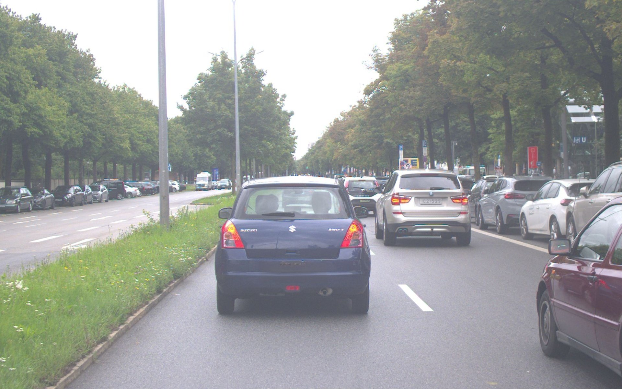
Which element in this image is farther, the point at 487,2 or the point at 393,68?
the point at 393,68

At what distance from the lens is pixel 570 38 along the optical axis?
2971cm

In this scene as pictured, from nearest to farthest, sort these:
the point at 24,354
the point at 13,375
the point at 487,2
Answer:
1. the point at 13,375
2. the point at 24,354
3. the point at 487,2

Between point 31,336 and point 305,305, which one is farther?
point 305,305

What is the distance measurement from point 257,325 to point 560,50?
22933mm

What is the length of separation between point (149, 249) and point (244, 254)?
6.21 metres

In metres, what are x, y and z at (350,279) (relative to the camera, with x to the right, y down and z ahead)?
(0.42, 0.89, 11.14)

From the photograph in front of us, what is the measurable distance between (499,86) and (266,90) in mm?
29624

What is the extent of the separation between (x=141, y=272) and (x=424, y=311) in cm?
387

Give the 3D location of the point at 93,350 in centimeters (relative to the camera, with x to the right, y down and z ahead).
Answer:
(-172, 126, 885)

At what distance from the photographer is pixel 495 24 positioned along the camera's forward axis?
91.9ft

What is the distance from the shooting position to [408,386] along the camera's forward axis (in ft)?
26.8

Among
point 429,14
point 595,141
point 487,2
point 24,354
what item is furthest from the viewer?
point 595,141

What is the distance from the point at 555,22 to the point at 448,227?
7240 mm

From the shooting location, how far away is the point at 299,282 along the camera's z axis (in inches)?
437

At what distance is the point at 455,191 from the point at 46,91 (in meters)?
47.8

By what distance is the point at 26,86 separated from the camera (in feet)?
202

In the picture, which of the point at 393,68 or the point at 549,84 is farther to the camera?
the point at 393,68

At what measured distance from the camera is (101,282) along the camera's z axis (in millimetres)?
12440

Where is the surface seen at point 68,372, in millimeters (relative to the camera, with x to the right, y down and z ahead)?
(-1689, 1274, 7810)

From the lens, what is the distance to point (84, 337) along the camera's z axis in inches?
349

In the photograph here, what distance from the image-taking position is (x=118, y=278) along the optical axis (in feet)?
42.1

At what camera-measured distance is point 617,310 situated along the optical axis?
7.06 metres
